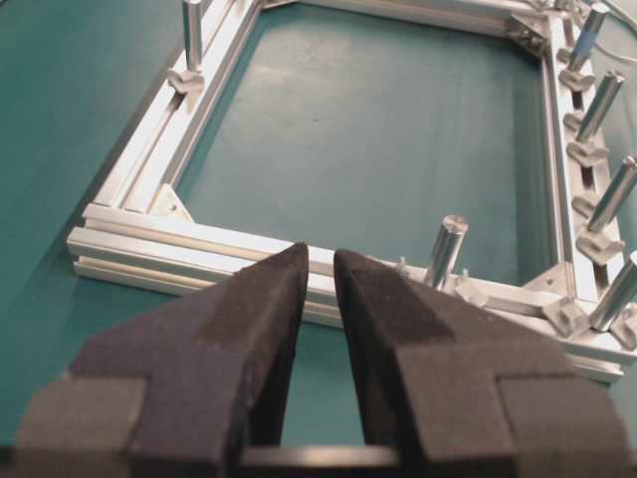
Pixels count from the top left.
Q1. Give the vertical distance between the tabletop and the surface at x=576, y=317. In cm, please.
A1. around 3.0 cm

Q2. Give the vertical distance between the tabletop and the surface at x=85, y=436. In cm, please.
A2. around 24.0 cm

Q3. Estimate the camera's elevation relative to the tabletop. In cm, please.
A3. around 29.7 cm

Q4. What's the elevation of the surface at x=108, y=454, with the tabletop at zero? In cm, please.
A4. around 24.0 cm

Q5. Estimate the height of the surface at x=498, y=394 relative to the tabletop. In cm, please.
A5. around 24.2 cm

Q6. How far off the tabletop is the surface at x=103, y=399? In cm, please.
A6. around 23.9 cm

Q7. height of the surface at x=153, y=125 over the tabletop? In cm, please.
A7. around 2.6 cm

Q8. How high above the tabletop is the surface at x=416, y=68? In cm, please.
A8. around 0.0 cm

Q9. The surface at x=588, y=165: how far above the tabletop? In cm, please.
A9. around 2.5 cm

